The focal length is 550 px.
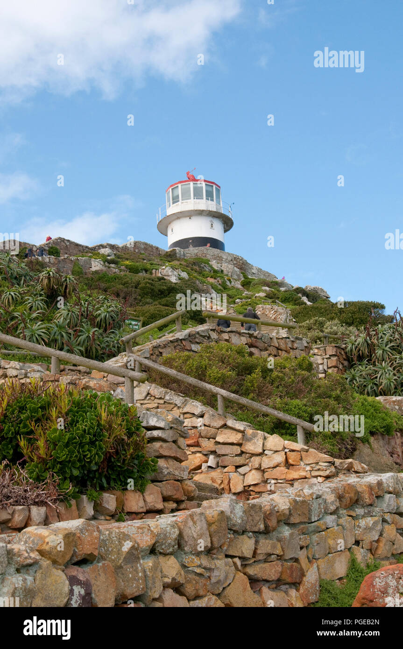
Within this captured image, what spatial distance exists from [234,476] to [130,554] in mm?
4199

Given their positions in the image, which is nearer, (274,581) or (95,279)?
(274,581)

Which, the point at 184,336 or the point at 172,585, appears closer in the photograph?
the point at 172,585

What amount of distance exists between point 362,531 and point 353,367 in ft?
29.4

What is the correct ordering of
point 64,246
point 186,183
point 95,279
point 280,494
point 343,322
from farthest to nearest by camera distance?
point 186,183, point 64,246, point 95,279, point 343,322, point 280,494

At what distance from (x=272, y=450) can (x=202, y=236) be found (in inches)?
1435

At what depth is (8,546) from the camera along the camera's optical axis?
2660mm

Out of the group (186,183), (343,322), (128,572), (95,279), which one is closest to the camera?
(128,572)

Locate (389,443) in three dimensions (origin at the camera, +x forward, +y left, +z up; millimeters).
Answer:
(8953, -3046, -1936)

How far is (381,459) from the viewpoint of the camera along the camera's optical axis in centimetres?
830

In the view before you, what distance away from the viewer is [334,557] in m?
4.96

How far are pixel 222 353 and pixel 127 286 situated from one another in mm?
14945

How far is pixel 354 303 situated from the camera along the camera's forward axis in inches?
933

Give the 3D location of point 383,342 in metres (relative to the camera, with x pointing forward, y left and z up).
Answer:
(13.71, -4.51, -0.44)

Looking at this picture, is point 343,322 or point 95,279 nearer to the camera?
point 343,322

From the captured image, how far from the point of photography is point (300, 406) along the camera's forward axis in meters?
8.12

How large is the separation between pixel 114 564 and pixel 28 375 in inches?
205

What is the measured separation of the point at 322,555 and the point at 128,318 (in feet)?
33.7

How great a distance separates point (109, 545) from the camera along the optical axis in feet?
9.94

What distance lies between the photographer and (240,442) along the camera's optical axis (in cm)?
722

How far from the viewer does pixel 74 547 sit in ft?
9.29

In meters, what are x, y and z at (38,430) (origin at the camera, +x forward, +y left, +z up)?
(4.27, 1.26, -0.82)

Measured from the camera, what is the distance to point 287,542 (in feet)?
14.3
